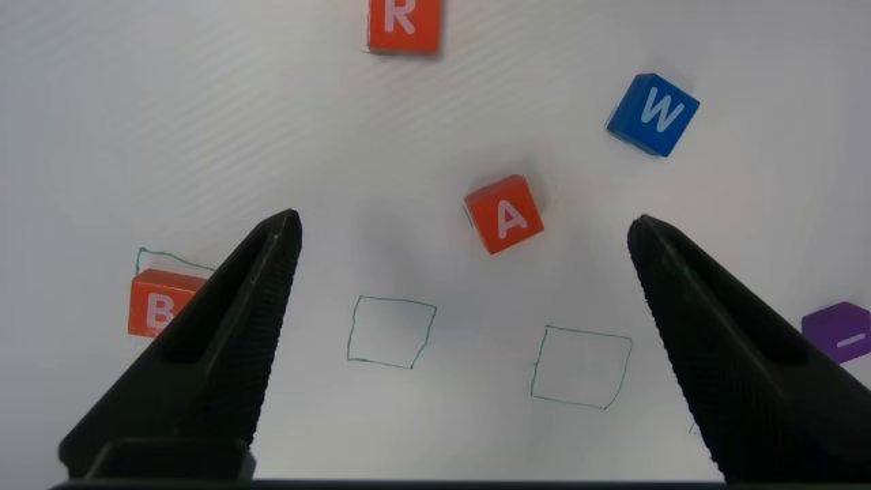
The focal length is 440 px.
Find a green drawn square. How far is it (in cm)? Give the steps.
Position in the image: (415, 328)
Endpoints: (353, 326), (427, 337)
Size in the image = √((427 - 353)² + (337 - 326)²) = 75 px
Physical size ≈ 4.1 cm
Depth = focal length × physical size / size in the image = 440 × 4.1 / 75 = 24.1 cm
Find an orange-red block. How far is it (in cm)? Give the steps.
Position in the image: (403, 19)
Endpoints: (369, 27), (440, 27)
Size in the image = 440 - 369 = 71 px
Physical size ≈ 3.0 cm
Depth = focal length × physical size / size in the image = 440 × 3.0 / 71 = 18.6 cm
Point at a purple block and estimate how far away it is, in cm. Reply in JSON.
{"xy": [836, 327], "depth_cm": 25.7}
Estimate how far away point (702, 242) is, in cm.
24.7
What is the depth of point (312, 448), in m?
0.255
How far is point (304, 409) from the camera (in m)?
0.247
